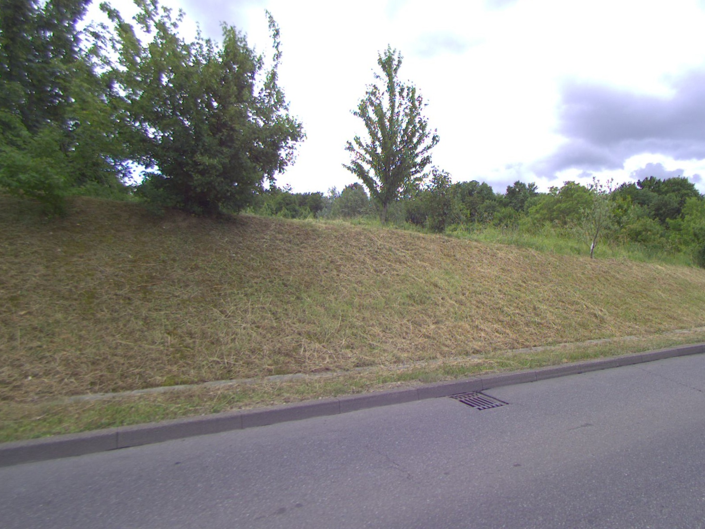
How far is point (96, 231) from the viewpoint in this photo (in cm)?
760

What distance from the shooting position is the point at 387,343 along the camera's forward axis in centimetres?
699

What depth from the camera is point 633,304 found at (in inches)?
456

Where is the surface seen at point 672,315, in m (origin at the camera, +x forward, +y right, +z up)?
(11.47, 8.74, -1.33)

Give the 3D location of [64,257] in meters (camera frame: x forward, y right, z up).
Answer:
(6.72, -4.22, 0.10)

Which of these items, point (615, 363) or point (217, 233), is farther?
point (217, 233)

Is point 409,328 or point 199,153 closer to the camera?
point 409,328

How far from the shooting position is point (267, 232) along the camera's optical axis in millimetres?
9160

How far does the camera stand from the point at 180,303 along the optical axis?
6.57 metres

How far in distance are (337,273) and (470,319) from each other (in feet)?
8.85

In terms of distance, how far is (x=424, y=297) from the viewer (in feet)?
28.0

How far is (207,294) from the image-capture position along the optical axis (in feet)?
22.7

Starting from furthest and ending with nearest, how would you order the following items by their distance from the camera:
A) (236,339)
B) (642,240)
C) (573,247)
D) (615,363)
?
(642,240) > (573,247) > (615,363) > (236,339)

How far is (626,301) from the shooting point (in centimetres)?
1165

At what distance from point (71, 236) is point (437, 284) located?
261 inches

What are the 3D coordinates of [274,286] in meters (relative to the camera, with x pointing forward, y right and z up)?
(7.57, -1.32, -0.36)

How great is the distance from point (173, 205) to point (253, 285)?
9.24ft

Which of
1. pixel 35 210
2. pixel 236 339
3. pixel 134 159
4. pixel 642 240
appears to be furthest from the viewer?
pixel 642 240

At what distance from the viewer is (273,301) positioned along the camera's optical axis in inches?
284

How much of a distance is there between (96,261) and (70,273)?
46 centimetres

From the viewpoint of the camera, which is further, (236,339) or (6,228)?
(6,228)

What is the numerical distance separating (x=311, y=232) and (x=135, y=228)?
3.39m

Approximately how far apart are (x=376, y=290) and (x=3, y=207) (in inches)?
244
